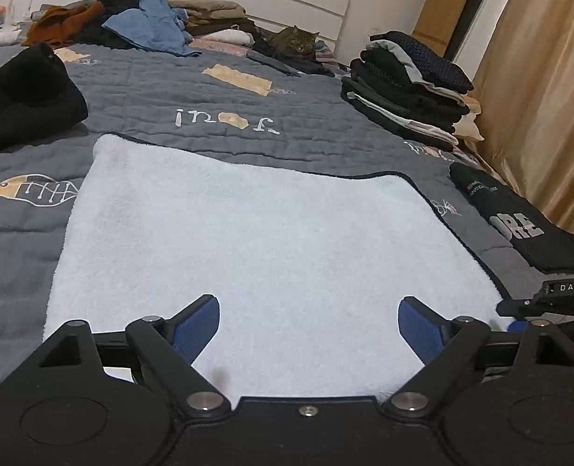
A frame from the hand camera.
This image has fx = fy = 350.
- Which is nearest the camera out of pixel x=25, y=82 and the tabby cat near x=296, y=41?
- pixel x=25, y=82
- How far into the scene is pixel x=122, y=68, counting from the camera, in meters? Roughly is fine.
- 0.68 meters
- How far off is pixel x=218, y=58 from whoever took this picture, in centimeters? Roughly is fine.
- 105 centimeters
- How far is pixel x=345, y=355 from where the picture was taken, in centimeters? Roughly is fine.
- 22 centimeters
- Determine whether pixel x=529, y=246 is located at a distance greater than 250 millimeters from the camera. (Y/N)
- Y
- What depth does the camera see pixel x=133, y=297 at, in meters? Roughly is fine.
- 0.20 meters
